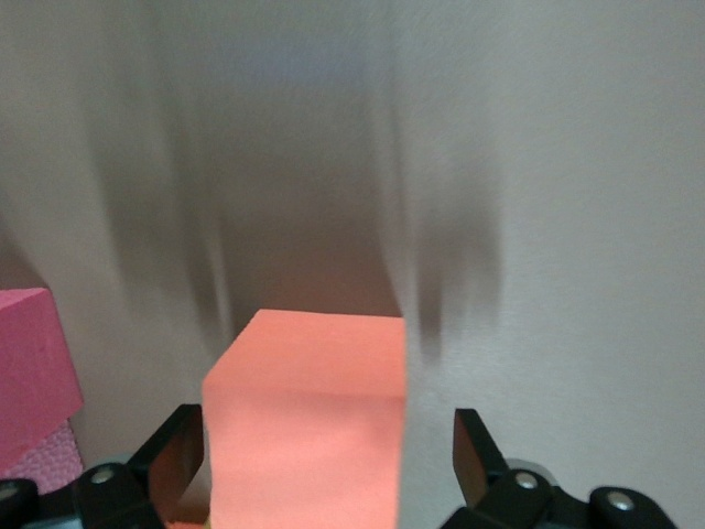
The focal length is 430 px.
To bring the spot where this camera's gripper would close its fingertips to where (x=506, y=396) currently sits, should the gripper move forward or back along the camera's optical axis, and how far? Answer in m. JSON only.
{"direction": "forward", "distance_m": 0.019}

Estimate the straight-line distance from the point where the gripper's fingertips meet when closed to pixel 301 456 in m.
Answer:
0.04

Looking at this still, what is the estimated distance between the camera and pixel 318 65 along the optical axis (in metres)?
0.15

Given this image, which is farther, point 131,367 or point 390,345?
point 131,367

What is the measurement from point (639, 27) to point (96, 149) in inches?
7.97

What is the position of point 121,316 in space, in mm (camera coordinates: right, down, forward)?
(-104, 21, 188)

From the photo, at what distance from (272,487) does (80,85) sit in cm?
16.1

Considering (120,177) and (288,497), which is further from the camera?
(120,177)

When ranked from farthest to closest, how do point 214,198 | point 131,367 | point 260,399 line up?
point 131,367 > point 214,198 > point 260,399

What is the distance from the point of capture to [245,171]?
0.544 ft

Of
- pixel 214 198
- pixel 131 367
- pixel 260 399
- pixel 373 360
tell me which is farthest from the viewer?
pixel 131 367

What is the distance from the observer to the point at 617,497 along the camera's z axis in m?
0.10

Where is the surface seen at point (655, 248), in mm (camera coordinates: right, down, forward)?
(114, -8, 161)

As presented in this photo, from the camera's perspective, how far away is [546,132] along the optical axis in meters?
0.15

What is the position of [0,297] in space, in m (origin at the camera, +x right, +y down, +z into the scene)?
(-0.152, 0.012, 0.181)

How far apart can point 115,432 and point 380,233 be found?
0.16m

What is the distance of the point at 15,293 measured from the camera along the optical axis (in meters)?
0.18

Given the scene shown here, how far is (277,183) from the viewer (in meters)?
0.17

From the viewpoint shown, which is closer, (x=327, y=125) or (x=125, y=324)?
(x=327, y=125)

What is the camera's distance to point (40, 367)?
18.1cm

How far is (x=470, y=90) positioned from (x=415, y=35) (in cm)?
2.7

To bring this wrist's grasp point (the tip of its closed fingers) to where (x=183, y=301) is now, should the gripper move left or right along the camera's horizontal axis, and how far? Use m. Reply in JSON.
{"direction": "left", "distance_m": 0.064}

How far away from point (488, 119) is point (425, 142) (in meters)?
0.02

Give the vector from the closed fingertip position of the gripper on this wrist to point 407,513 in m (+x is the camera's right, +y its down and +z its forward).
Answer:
(0.035, 0.055, 0.040)

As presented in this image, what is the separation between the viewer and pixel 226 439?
0.405ft

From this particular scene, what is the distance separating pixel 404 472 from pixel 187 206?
0.15 metres

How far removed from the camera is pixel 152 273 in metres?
0.18
